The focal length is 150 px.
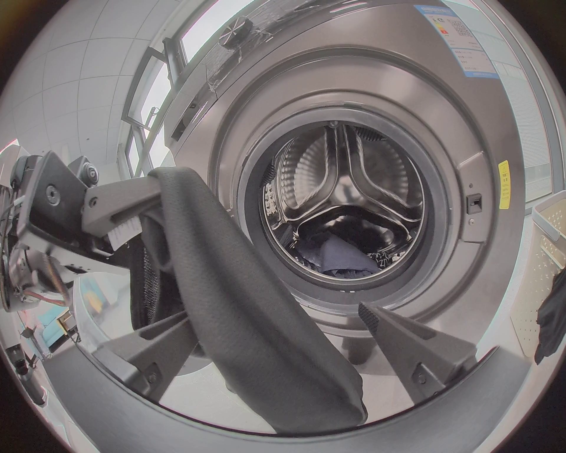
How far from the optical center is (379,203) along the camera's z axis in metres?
0.39

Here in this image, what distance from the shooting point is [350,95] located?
0.13 meters

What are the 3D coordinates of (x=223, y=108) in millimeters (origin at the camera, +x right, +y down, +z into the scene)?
(-91, -181, 190)

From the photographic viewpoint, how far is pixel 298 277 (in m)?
0.32

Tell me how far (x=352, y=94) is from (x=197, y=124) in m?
0.26

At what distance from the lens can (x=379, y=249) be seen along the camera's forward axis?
459 millimetres

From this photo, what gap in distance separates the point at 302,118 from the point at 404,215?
0.41 meters

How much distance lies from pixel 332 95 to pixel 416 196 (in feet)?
1.27

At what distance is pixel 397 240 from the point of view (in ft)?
1.36

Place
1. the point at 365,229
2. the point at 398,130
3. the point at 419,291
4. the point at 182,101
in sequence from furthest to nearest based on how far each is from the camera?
the point at 365,229, the point at 182,101, the point at 419,291, the point at 398,130

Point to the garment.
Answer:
(248, 306)

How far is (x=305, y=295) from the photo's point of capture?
0.28m

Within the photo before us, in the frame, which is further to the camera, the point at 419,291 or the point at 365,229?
the point at 365,229

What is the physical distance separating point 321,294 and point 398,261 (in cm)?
15.7

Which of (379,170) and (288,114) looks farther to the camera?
(379,170)

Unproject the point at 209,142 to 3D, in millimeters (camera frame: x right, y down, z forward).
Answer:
(-128, -146, 231)

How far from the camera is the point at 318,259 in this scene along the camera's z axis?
48.3 cm

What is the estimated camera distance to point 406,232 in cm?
38.9
